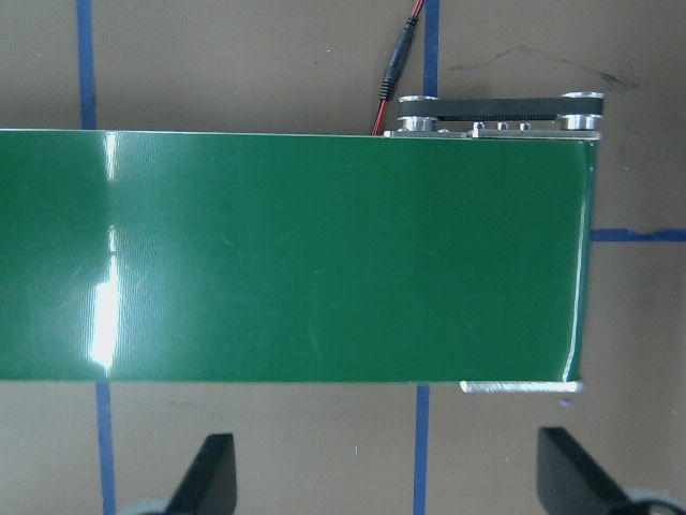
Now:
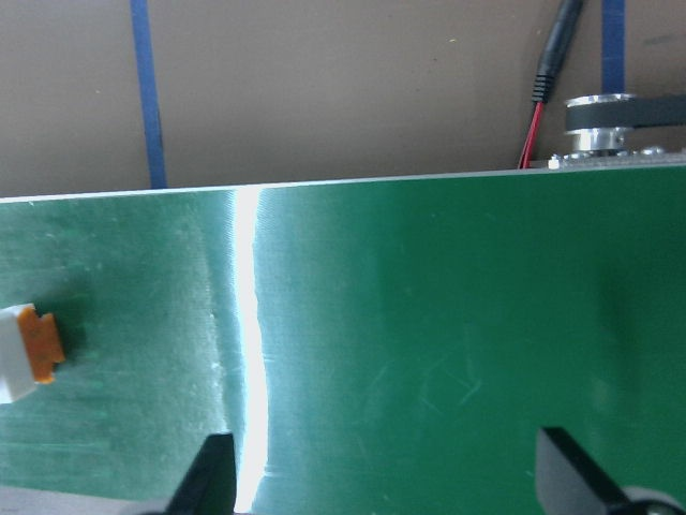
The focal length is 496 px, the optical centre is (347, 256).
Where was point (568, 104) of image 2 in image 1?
[400, 100]
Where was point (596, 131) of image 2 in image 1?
[415, 118]
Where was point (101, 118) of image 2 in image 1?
[39, 76]
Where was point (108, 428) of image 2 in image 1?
[50, 320]
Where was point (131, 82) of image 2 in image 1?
[70, 49]
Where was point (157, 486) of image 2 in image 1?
[91, 366]
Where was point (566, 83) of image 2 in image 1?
[401, 89]
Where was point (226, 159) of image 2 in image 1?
[151, 119]
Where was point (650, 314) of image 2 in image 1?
[440, 229]
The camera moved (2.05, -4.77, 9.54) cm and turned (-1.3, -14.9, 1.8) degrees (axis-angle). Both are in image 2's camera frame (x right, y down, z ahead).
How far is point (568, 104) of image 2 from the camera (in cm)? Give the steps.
In image 1: (400, 100)
Lens distortion: small
Without the rotation = (400, 100) rotated by (1.3, 14.9, -1.8) degrees = (533, 73)
Shift in x = 533 - 568 = -35 px
Pixels from centre = 533 - 347 = 186 px
Depth = (focal length * move right - pixels from centre * move ahead) / shift = (496 * 2.05 - 186 * 9.54) / (-35) = (1016.8 - 1774.44) / (-35) = -757.64 / (-35) = 21.6 cm
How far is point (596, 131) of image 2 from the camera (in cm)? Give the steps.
In image 1: (415, 118)
Lens distortion: small
Without the rotation = (415, 118) rotated by (1.3, 14.9, -1.8) degrees = (550, 91)
Shift in x = 550 - 596 = -46 px
Pixels from centre = 550 - 347 = 203 px
Depth = (focal length * move right - pixels from centre * move ahead) / shift = (496 * 2.05 - 203 * 9.54) / (-46) = (1016.8 - 1936.62) / (-46) = -919.82 / (-46) = 20.0 cm
